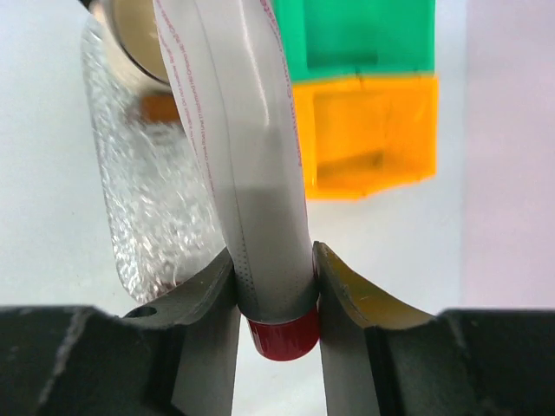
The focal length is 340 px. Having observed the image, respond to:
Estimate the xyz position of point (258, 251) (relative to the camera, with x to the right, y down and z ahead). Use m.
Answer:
(-0.007, 0.013, 0.109)

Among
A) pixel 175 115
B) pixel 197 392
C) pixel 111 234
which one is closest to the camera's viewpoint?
pixel 197 392

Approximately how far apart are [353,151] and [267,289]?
1.191 feet

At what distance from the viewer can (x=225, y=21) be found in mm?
84

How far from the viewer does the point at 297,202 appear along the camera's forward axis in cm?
10.7

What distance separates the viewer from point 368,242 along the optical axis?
48.9cm

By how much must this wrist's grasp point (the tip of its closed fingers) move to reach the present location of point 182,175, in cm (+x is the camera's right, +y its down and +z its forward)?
(-9.7, -5.2, 18.6)

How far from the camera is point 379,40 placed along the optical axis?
0.440 meters

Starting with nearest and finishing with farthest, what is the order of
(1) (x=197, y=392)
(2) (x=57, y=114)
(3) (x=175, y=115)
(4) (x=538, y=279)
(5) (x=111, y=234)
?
(1) (x=197, y=392) < (3) (x=175, y=115) < (2) (x=57, y=114) < (5) (x=111, y=234) < (4) (x=538, y=279)

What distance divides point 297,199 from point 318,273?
3.1 cm

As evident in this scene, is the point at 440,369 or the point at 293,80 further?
the point at 293,80

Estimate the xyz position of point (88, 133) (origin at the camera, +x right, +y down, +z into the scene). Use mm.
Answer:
(-167, -66, 291)

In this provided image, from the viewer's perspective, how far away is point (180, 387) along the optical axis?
0.061 metres

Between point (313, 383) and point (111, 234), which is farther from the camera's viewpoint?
point (313, 383)

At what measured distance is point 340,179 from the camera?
0.416 m

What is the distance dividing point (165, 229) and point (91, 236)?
64 mm

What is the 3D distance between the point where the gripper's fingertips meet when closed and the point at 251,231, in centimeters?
4.5

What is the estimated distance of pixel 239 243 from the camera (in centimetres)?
10.8

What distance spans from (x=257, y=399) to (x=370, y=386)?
42.1 cm

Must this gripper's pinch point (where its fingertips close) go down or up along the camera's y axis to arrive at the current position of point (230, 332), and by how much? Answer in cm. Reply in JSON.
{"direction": "down", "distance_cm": 2.0}

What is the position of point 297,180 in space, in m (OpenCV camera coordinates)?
(0.005, -0.009, 0.105)

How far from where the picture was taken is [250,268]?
11.2 cm

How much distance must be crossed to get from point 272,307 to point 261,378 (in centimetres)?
35.6

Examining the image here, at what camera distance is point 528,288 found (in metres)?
0.537

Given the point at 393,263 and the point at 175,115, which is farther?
the point at 393,263

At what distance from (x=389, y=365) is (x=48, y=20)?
0.342 meters

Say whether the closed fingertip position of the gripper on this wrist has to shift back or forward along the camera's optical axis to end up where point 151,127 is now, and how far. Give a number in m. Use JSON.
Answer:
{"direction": "forward", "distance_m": 0.103}
